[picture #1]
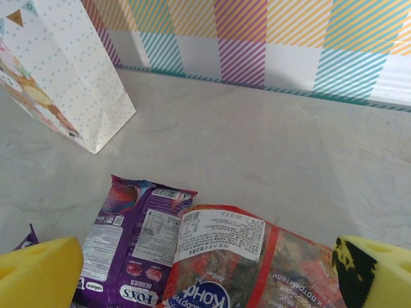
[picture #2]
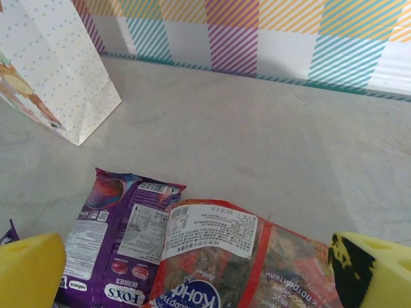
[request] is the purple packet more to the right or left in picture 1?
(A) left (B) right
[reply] A
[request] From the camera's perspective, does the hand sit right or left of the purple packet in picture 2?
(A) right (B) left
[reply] A
